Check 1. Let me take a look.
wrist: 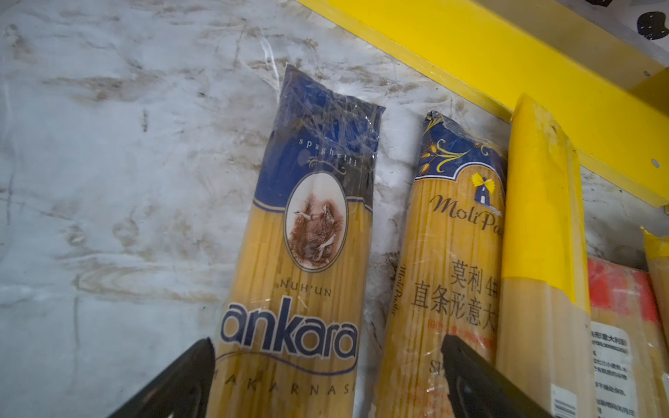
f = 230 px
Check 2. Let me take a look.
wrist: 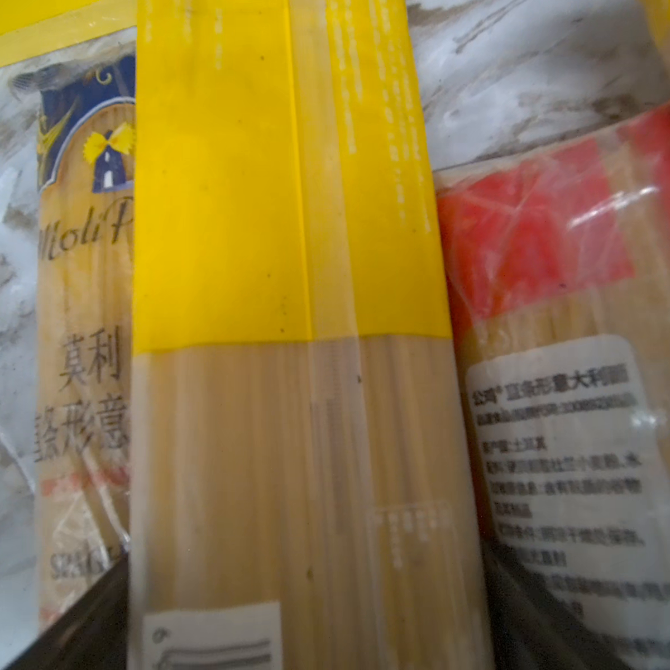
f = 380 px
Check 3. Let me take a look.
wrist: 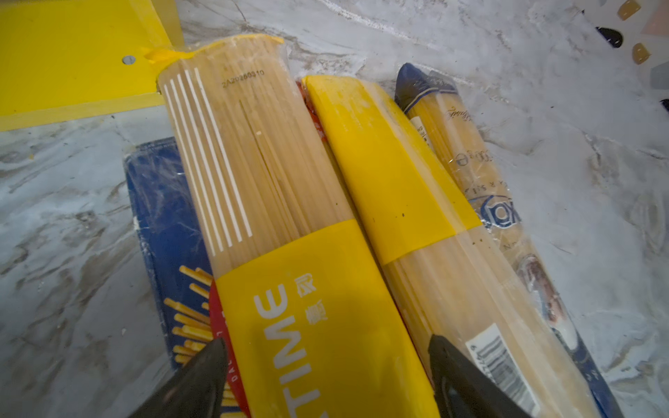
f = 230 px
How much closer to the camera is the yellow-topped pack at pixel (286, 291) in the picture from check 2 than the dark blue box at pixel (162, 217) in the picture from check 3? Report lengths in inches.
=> 2.3 inches
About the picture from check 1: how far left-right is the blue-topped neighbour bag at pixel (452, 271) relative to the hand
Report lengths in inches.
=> Right 3.0 inches
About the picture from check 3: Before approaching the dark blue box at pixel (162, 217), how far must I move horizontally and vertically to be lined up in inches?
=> Left 3.8 inches, then up 1.0 inches
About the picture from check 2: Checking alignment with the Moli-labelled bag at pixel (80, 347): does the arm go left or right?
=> Left
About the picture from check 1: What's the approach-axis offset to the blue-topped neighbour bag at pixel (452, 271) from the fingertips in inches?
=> 2.1 inches
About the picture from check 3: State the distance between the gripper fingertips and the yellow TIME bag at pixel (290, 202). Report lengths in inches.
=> 2.7 inches
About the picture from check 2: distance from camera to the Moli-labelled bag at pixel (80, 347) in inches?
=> 4.2 inches
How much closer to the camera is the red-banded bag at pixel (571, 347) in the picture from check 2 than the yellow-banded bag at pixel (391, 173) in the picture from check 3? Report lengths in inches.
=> 2.8 inches
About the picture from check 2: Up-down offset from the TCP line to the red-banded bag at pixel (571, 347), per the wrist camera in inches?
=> Up 2.0 inches
